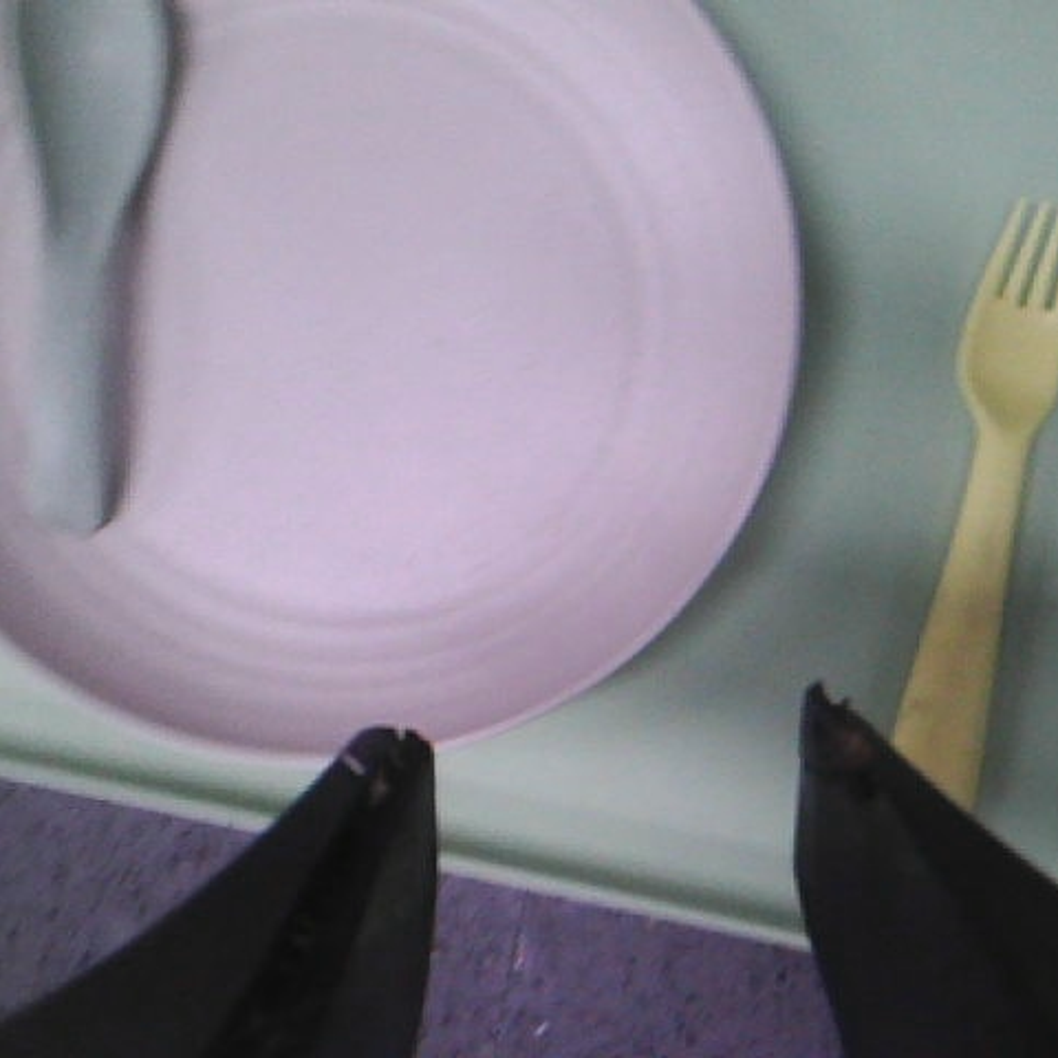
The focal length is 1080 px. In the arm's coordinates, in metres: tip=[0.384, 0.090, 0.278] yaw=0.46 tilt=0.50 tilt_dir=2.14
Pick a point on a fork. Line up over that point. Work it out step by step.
Fork: at (1017, 331)
Where the gripper would land: (654, 715)
Offset right in the picture ≈ 0.094 m
Offset up in the picture ≈ 0.094 m
Picture right, in the arm's axes = (cos(yaw), sin(yaw)) = (cos(0.46), sin(0.46)) = (0.896, 0.444)
Picture up, in the arm's axes = (-sin(yaw), cos(yaw)) = (-0.444, 0.896)
Move = offset right × picture right + offset up × picture up = 0.094 × (0.896, 0.444) + 0.094 × (-0.444, 0.896) = (0.042, 0.126) m
Target = tip + move = (0.384, 0.090) + (0.042, 0.126) = (0.426, 0.216) m
Distance to move = √(0.042² + 0.126²) = 0.133 m
Lined up to begin with (within 0.02 m)? 0.133 ≥ 0.02, so no
